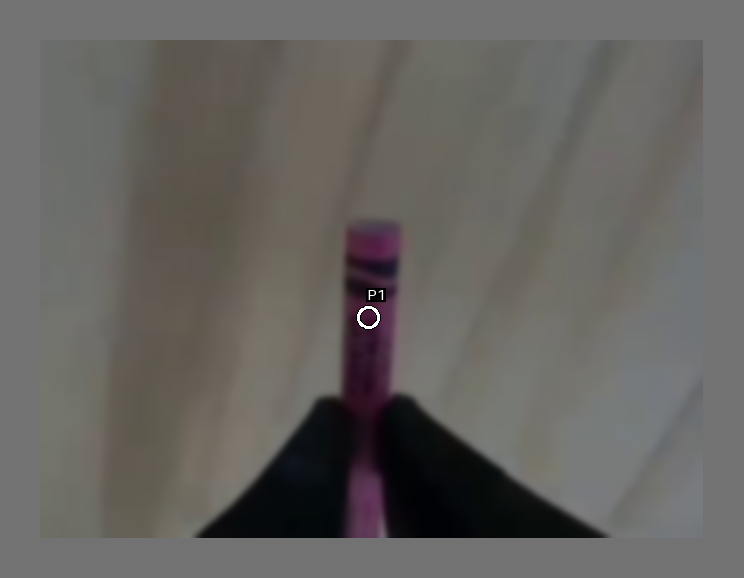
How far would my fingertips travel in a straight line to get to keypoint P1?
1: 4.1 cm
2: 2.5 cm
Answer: 2: 2.5 cm
